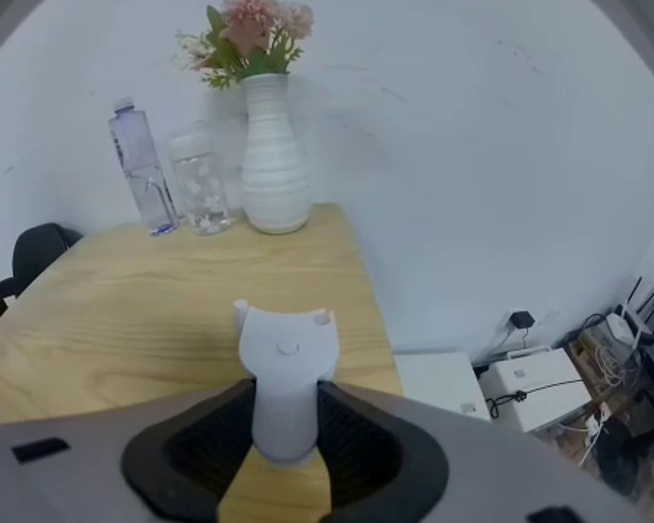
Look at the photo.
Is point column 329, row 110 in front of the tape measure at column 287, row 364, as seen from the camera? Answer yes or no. no
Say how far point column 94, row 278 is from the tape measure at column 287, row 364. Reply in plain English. It comes to 344 millimetres.
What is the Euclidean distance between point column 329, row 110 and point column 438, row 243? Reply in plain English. It comes to 342 millimetres.
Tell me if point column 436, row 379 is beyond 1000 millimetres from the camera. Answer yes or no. no
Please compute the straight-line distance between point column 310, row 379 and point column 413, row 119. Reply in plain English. My estimate is 410 millimetres.
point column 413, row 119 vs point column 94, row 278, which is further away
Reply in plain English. I'd go with point column 413, row 119.
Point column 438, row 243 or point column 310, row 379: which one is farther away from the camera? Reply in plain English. Point column 438, row 243 is the farther one.
